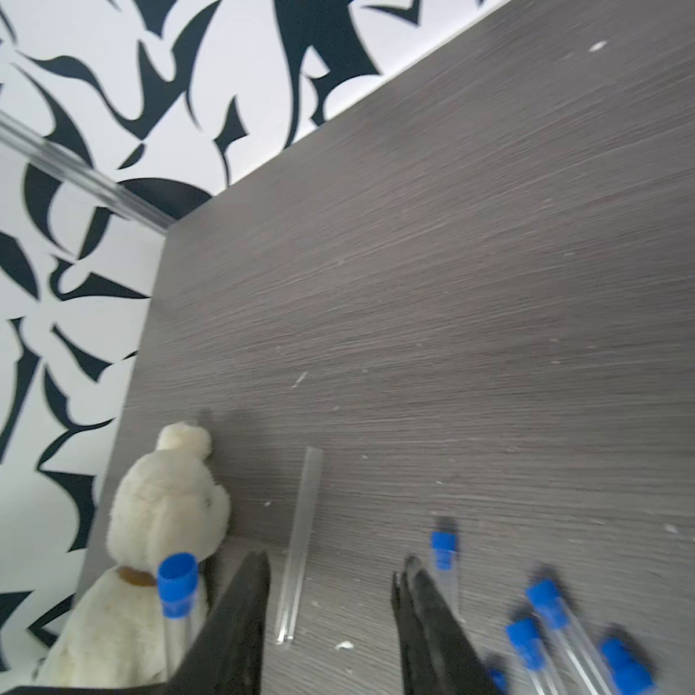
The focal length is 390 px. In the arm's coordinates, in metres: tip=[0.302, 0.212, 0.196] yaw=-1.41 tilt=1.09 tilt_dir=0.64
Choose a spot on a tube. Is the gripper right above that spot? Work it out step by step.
Tube: pixel (570, 640)
Where the gripper would land: (346, 572)
Offset right in the picture ~ -0.004 m
Offset up in the picture ~ -0.035 m
Picture right, in the arm's axes = (cos(yaw), sin(yaw)) = (cos(-1.41), sin(-1.41)) = (0.160, -0.987)
Picture up, in the arm's axes = (-sin(yaw), cos(yaw)) = (0.987, 0.160)
Move = offset right * picture right + offset up * picture up = -0.004 * (0.160, -0.987) + (-0.035) * (0.987, 0.160) = (-0.035, -0.002) m
Target = tip + move = (0.302, 0.212) + (-0.035, -0.002) = (0.267, 0.210) m
Length of the move = sqrt((-0.035)**2 + (-0.002)**2) = 0.035 m
Lined up (within 0.02 m)? 0.035 >= 0.02, so no
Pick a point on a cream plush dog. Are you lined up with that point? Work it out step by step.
Cream plush dog: pixel (168, 503)
Where the gripper would land: (346, 572)
Offset right in the picture ~ -0.281 m
Offset up in the picture ~ 0.039 m
Picture right, in the arm's axes = (cos(yaw), sin(yaw)) = (cos(-1.41), sin(-1.41)) = (0.160, -0.987)
Picture up, in the arm's axes = (-sin(yaw), cos(yaw)) = (0.987, 0.160)
Move = offset right * picture right + offset up * picture up = -0.281 * (0.160, -0.987) + 0.039 * (0.987, 0.160) = (-0.006, 0.284) m
Target = tip + move = (0.302, 0.212) + (-0.006, 0.284) = (0.296, 0.496) m
Length of the move = sqrt((-0.006)**2 + 0.284**2) = 0.284 m
Lined up (within 0.02 m)? 0.284 >= 0.02, so no
